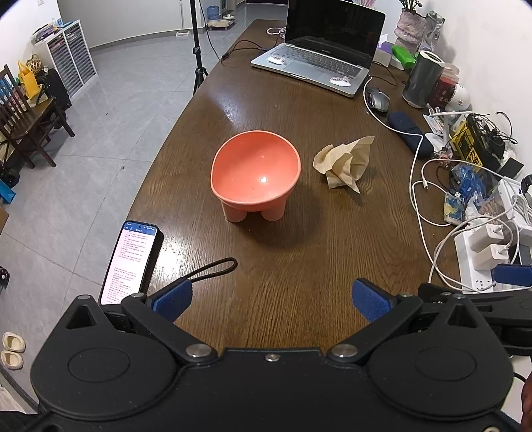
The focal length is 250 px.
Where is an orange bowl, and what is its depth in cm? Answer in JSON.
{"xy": [255, 169], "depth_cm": 39.9}
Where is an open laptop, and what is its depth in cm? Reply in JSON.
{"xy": [319, 50], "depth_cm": 70.0}
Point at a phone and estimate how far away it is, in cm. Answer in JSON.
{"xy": [131, 261], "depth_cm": 36.3}
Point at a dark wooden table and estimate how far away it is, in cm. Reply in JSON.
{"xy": [300, 259], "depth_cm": 38.3}
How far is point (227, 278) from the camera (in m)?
0.364
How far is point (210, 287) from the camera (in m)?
0.356
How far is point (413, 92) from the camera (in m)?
0.576
